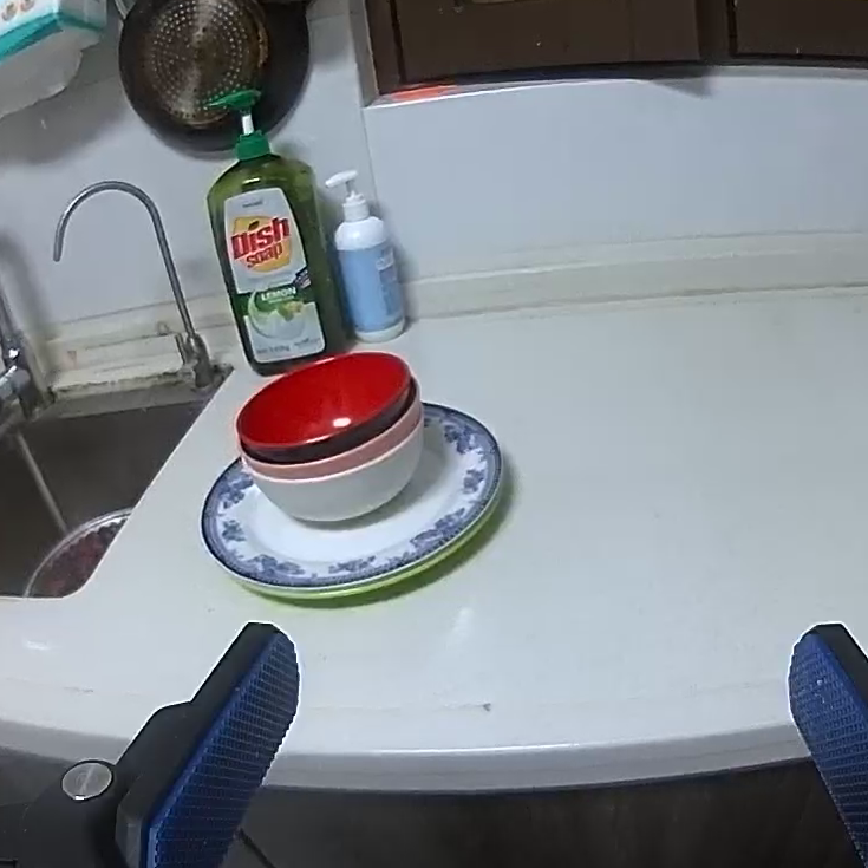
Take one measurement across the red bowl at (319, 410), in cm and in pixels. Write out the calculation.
Real size: about 12.0 cm
Edges: (240, 441), (411, 375)
Size in pixels = sqrt((411 - 240)^2 + (441 - 375)^2) = 183 px
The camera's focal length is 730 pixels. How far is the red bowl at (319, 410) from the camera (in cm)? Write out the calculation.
Distance from the camera = focal length * real size / size in pixels = 730 * 12.0 / 183 = 47.9 cm
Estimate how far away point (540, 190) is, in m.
0.74
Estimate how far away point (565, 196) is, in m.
0.74
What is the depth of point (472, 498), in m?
0.46
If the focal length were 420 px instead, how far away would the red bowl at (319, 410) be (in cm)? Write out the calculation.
Distance from the camera = focal length * real size / size in pixels = 420 * 12.0 / 183 = 27.5 cm
